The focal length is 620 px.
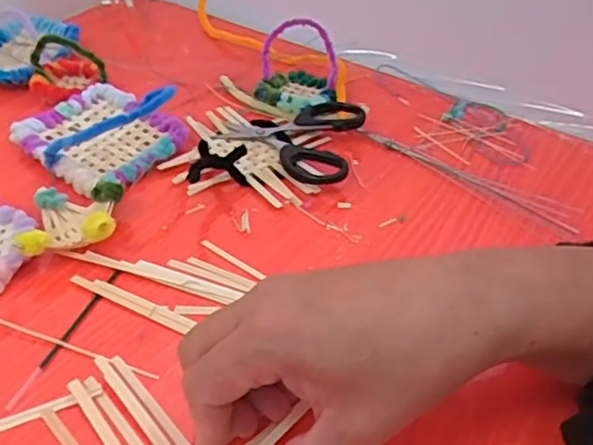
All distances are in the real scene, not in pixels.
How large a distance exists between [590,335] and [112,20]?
1.809 feet

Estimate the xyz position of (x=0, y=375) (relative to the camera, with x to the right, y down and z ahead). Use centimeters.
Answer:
(-14.8, 7.6, 31.1)

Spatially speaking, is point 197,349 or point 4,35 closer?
point 197,349

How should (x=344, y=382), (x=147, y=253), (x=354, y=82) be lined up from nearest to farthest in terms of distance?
(x=344, y=382)
(x=147, y=253)
(x=354, y=82)

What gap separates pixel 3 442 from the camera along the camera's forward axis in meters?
0.283

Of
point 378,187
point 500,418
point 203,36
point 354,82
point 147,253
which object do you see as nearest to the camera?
point 500,418

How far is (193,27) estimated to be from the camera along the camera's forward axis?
60.4cm

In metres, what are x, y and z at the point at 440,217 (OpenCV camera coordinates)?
(0.095, -0.003, 0.412)

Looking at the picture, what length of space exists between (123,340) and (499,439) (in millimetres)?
193

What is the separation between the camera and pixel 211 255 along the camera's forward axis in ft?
1.232

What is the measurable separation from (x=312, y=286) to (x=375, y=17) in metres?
0.305

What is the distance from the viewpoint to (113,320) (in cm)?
33.7

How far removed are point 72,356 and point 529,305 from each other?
22.1 cm

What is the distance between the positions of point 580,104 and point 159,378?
1.183ft

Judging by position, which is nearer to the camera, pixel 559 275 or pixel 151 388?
pixel 559 275

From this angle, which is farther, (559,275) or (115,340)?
(115,340)

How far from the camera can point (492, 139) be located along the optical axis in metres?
0.479

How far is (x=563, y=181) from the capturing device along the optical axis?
447mm

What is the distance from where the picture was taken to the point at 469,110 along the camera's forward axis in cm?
50.6

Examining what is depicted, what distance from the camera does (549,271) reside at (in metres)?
0.253

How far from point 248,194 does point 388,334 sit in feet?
0.680

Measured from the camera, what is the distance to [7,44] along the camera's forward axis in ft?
1.836

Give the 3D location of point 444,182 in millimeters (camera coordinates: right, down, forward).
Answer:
(104, -28, 438)
